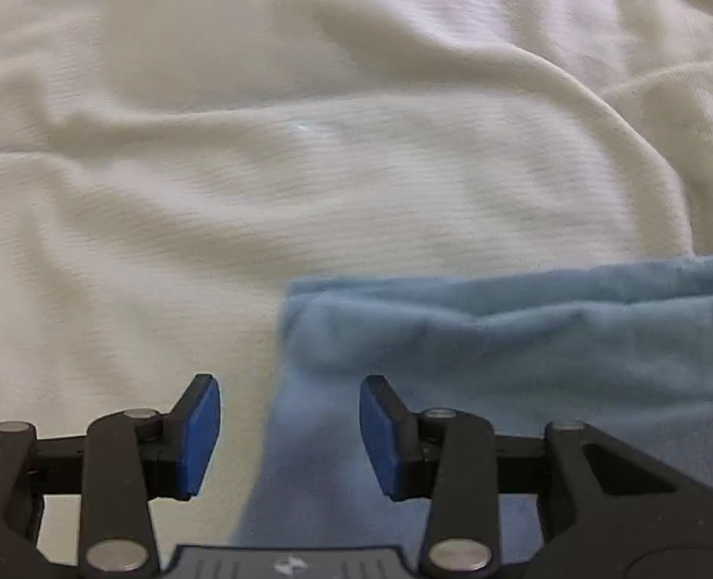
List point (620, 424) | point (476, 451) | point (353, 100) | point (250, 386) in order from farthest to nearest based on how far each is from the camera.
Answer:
1. point (353, 100)
2. point (250, 386)
3. point (620, 424)
4. point (476, 451)

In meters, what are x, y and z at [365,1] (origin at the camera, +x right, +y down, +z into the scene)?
(0.006, -0.120, 0.228)

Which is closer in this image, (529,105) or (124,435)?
(124,435)

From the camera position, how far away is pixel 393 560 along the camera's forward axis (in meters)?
0.064

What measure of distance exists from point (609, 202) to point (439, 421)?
108 mm

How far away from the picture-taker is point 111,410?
0.634ft

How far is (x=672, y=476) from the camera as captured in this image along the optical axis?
7.8 centimetres

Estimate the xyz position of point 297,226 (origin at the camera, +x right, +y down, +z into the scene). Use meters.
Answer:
(-0.020, -0.022, 0.201)

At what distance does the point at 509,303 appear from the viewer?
160 millimetres

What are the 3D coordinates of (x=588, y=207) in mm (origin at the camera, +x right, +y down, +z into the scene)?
(74, -25, 176)

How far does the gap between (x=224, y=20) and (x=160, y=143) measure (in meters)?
0.066

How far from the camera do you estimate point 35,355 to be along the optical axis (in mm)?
215

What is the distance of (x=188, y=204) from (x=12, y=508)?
16.6 cm

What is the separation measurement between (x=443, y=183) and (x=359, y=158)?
33 millimetres

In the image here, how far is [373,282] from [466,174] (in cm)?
5.1

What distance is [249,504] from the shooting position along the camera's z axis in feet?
0.524

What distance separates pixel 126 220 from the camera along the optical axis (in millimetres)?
228

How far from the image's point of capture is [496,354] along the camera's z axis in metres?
0.157

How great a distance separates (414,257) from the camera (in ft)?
0.599

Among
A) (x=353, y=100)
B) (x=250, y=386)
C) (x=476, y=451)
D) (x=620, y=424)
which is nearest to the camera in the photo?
(x=476, y=451)

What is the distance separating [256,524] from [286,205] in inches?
4.29

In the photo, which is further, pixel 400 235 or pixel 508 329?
pixel 400 235

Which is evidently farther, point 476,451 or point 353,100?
point 353,100
